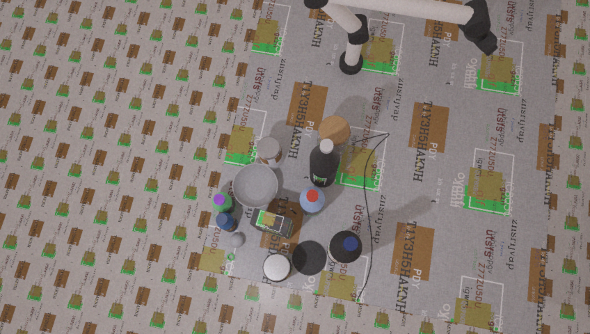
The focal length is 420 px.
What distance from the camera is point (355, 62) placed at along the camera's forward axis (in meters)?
1.260

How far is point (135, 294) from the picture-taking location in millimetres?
1847

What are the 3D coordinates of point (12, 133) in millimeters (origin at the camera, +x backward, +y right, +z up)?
(-2043, -1362, 159)

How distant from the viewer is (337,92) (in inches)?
50.88

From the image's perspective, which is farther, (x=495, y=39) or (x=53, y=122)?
(x=53, y=122)

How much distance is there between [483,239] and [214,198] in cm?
74.3

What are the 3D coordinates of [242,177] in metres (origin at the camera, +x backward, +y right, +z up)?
(-1.219, -0.151, -0.031)

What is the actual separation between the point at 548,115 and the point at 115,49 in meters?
1.922

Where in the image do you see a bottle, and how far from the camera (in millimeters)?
[344, 247], 886 millimeters

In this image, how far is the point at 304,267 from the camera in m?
1.168

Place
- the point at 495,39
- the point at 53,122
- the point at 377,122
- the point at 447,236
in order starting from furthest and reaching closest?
the point at 53,122
the point at 377,122
the point at 447,236
the point at 495,39

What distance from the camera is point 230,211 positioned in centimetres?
117.9

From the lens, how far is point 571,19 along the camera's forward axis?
6.859 ft

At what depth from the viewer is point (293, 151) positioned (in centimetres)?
125.2

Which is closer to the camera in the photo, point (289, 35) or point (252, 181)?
point (252, 181)

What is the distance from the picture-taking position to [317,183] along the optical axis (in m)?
1.179

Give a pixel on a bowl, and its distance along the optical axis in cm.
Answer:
[254,186], 122.7 cm

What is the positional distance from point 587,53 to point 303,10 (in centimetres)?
154.4

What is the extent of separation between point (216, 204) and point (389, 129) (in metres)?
0.552
